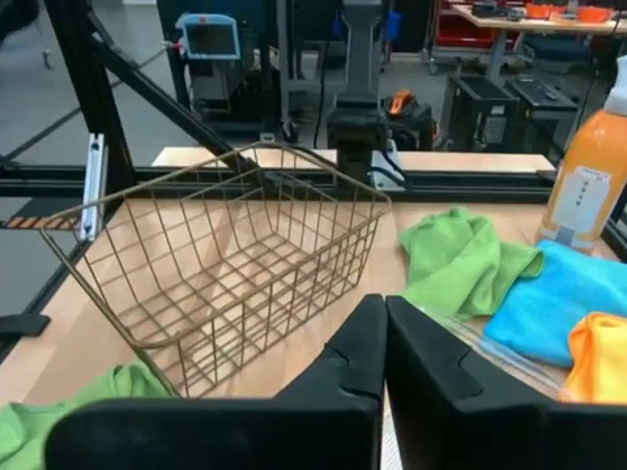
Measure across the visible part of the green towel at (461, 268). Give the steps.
Real size: about 15.2 cm
Edges: (404, 232), (505, 295)
Size in the image = sqrt((505 - 404)^2 + (295 - 232)^2) = 119 px
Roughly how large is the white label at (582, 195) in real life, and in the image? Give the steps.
Real size: about 8.0 cm
Edges: (570, 228), (592, 170)
Size in the image = sqrt((592 - 570)^2 + (228 - 170)^2) = 62 px
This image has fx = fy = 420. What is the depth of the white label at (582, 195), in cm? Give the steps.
Distance from the camera = focal length * real size / size in the image = 420 * 8.0 / 62 = 54.2 cm
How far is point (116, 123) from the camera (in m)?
0.600
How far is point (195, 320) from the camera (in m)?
0.461
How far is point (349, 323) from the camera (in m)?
0.088
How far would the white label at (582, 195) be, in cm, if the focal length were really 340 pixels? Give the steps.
Distance from the camera = focal length * real size / size in the image = 340 * 8.0 / 62 = 43.9 cm
